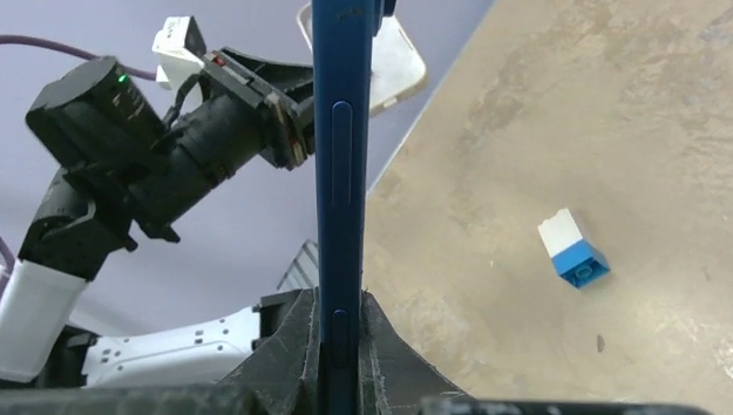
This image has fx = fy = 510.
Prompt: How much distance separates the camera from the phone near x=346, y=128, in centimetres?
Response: 8.0

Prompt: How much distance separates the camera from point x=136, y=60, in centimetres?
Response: 66.6

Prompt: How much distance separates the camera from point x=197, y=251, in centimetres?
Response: 78.4

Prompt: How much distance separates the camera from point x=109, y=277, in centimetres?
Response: 75.2

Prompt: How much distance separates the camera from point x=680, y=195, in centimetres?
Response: 41.6

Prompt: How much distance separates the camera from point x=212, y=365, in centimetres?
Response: 50.0

